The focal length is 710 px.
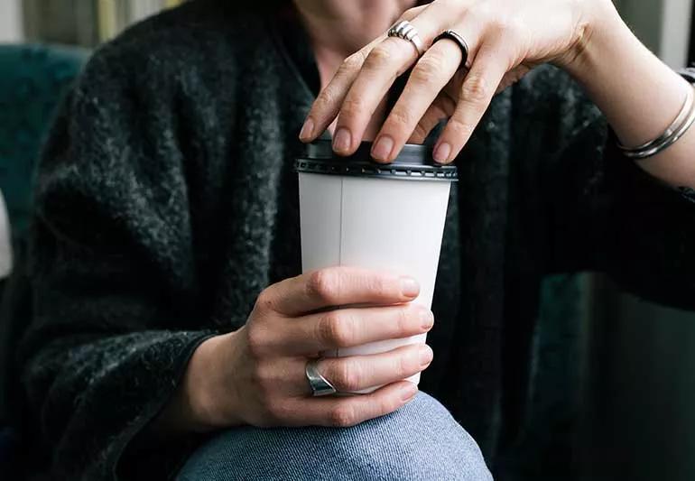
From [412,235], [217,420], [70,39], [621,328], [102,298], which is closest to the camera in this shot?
[412,235]

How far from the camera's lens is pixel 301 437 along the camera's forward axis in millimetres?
533

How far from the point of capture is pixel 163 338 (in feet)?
2.15

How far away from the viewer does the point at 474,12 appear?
536mm

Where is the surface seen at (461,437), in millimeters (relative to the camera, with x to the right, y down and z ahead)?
(92, 158, 572)

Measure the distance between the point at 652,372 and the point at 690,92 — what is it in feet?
1.70

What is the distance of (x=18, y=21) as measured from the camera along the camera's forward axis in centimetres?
190

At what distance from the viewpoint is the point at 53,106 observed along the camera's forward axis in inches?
45.8

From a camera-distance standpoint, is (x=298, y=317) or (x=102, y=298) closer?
(x=298, y=317)

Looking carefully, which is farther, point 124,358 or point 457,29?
point 124,358

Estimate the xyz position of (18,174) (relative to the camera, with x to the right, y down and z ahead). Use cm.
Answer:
(-53, -11, 114)

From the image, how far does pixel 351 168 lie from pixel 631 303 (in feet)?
2.65

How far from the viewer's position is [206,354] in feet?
2.01

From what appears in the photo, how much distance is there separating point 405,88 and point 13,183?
2.84 feet

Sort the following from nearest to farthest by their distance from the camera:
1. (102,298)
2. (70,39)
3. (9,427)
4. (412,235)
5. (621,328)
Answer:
(412,235) < (102,298) < (9,427) < (621,328) < (70,39)

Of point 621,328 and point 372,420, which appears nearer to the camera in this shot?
point 372,420

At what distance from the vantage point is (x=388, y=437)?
0.52 metres

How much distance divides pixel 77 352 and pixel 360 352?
0.38 m

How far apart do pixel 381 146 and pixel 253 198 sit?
14.7 inches

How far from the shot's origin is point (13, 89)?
1142 mm

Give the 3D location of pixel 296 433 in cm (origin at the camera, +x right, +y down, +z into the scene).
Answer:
(-4, 15, 54)

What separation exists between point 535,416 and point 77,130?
830 millimetres

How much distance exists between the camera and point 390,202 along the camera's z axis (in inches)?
18.3
